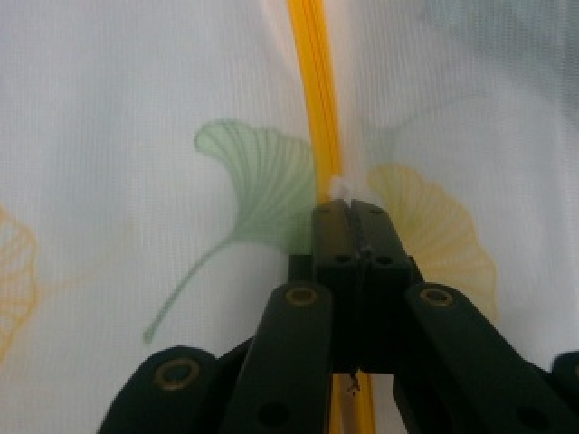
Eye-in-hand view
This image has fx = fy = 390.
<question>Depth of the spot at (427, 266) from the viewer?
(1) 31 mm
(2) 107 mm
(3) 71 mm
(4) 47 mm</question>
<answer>2</answer>
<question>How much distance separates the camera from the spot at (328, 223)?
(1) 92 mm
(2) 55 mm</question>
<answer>1</answer>
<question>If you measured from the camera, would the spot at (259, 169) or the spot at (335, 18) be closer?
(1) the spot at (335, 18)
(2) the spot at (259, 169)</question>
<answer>2</answer>
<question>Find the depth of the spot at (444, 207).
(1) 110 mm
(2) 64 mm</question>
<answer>1</answer>
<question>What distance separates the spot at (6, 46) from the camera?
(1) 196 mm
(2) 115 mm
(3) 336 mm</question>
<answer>2</answer>
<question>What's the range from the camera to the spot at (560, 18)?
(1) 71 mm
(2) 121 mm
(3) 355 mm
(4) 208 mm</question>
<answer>2</answer>
